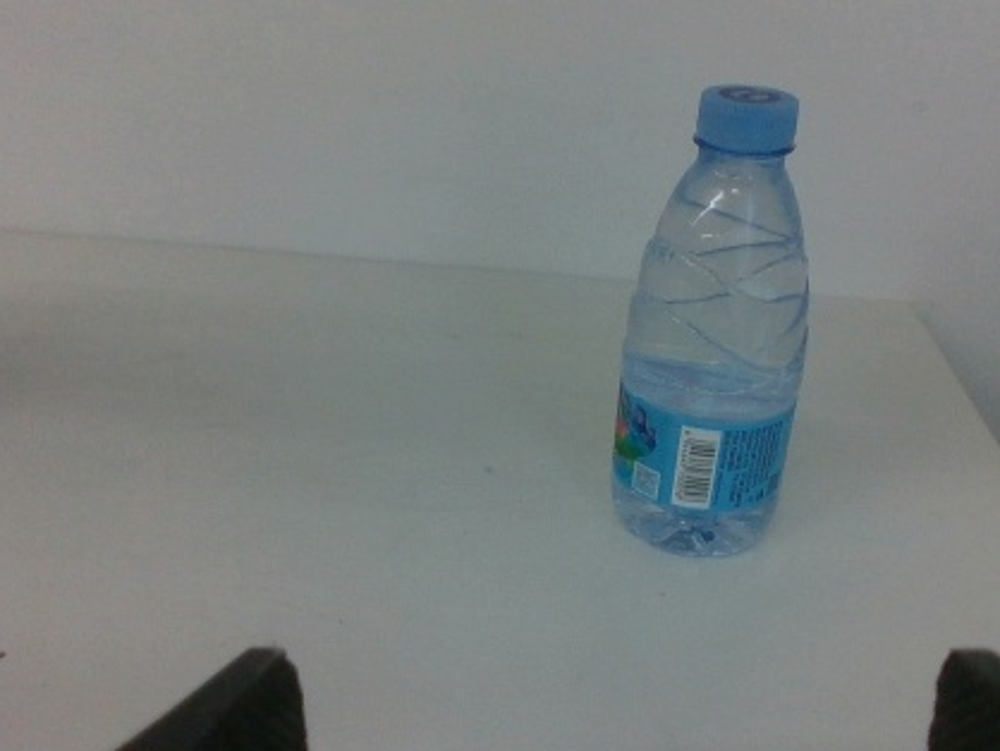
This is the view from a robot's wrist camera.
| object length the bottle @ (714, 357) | 16.8 cm. |
